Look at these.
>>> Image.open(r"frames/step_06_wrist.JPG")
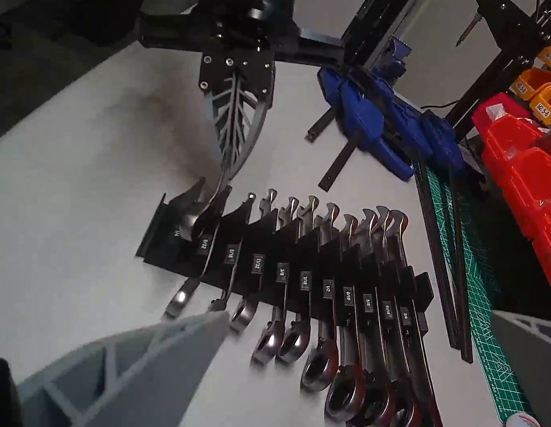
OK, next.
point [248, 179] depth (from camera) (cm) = 37.2
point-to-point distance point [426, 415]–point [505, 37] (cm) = 61.7
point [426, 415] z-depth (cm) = 23.4
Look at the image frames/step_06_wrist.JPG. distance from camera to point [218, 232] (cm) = 27.0
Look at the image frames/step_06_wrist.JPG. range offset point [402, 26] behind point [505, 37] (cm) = 165.2
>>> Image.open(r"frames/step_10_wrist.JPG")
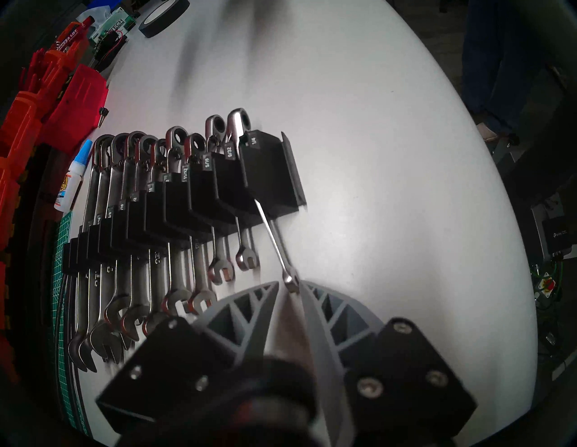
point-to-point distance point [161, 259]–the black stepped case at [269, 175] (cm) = 10.1
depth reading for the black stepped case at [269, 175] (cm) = 13.1
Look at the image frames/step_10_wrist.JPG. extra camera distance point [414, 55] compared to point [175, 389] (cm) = 9.3
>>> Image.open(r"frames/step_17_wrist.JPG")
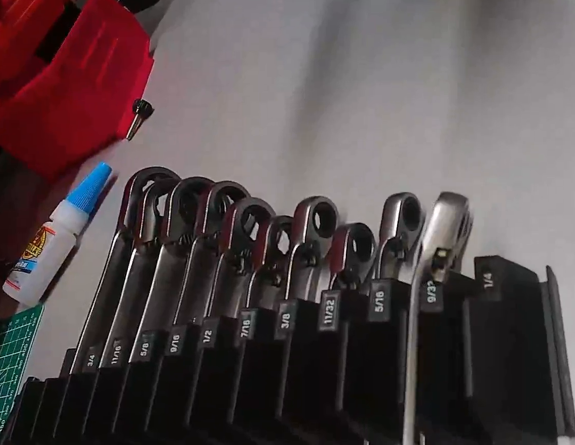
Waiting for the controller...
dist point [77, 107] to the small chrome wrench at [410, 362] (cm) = 35.0
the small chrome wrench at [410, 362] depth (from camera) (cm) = 12.8
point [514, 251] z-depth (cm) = 16.7
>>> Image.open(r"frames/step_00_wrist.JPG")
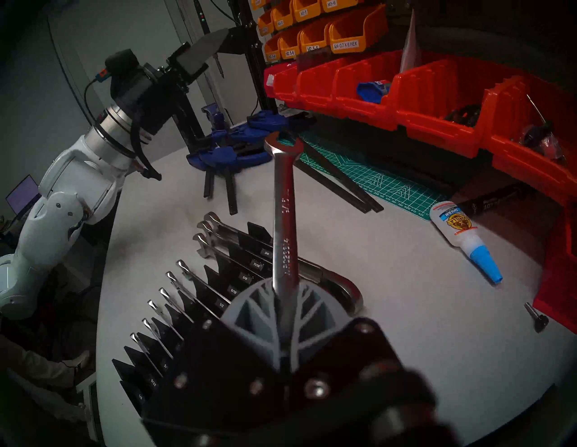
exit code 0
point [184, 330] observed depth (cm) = 20.6
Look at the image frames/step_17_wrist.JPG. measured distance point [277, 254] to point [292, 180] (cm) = 6.1
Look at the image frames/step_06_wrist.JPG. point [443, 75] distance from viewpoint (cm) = 199.3
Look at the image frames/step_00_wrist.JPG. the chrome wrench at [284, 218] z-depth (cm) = 13.1
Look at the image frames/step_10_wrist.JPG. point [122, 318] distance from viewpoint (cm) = 14.0
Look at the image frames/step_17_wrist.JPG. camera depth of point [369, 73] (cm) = 28.1
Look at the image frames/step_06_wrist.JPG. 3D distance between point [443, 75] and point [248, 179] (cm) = 199.9
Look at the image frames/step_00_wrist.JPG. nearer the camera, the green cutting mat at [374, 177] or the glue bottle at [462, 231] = glue bottle
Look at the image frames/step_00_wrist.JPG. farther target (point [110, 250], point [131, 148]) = point [110, 250]
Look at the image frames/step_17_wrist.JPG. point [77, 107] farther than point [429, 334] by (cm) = 26.0
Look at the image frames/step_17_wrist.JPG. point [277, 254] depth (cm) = 21.5
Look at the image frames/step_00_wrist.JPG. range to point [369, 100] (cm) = 29.1
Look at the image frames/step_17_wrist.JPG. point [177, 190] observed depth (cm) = 25.9
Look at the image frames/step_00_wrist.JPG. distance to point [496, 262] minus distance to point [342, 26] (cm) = -17.2
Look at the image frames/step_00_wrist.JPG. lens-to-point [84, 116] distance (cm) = 154.4
